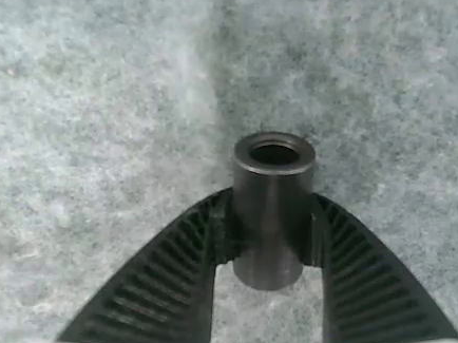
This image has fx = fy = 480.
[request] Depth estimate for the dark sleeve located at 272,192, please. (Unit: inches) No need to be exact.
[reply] 4
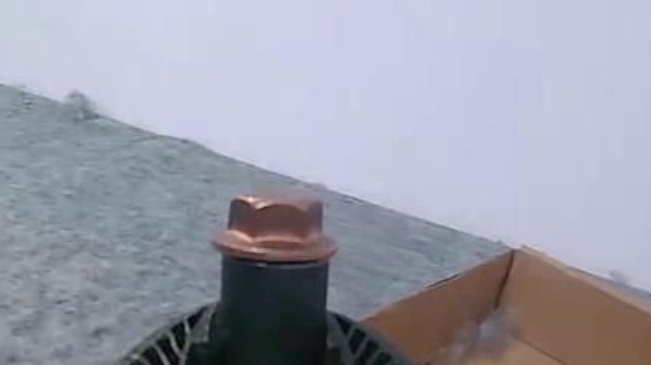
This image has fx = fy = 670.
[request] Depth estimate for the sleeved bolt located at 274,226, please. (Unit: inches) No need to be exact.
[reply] 5
